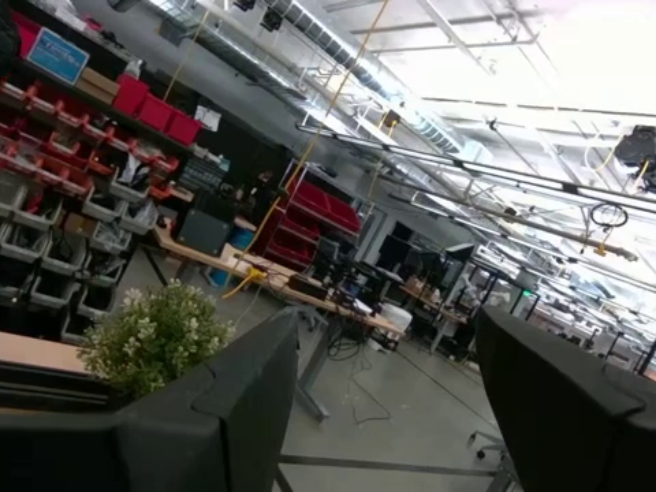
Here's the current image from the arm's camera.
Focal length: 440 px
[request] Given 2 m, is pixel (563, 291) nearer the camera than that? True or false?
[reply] false
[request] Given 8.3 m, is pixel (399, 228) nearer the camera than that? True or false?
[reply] true
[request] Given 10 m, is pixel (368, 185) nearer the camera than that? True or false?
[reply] true
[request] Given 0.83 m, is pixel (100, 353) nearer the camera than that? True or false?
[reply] true
